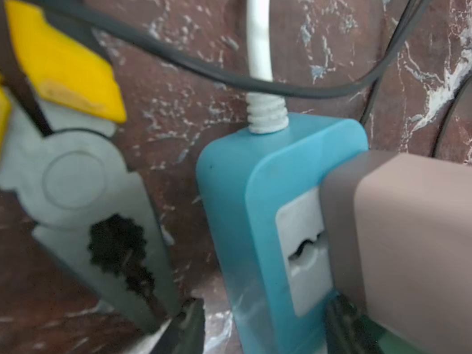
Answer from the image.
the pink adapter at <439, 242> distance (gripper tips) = 55 millimeters
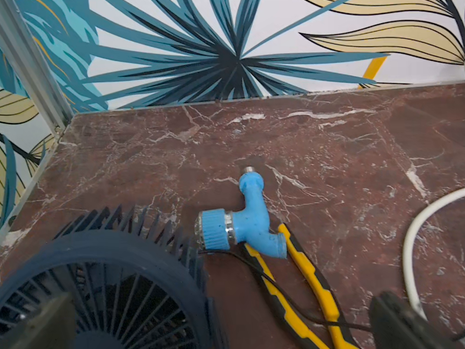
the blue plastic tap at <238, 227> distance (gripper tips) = 201 millimeters
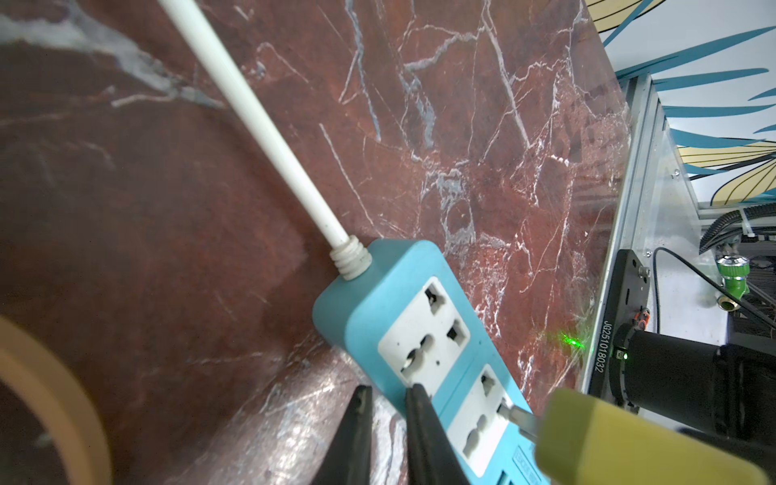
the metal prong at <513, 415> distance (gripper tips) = 63 millimeters
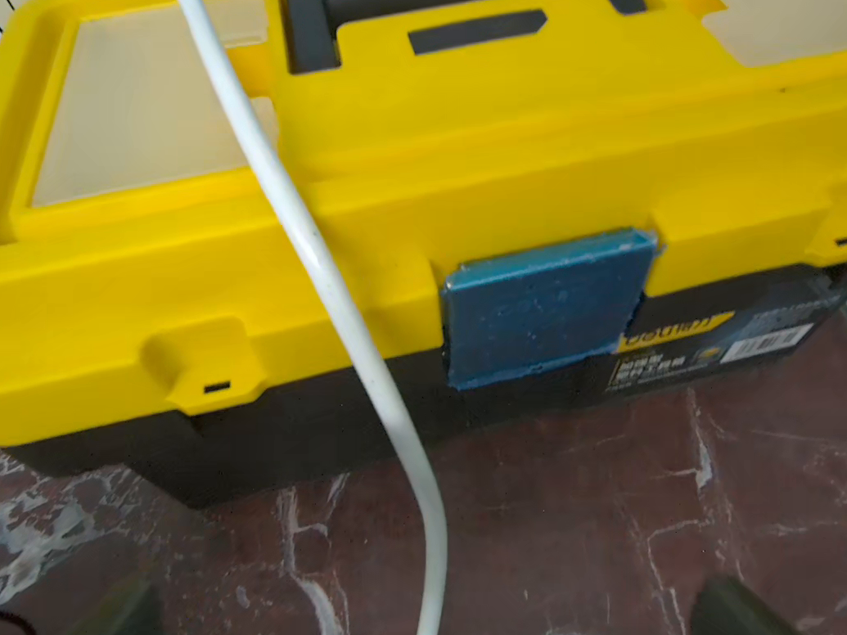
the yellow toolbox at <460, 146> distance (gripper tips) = 114 millimeters
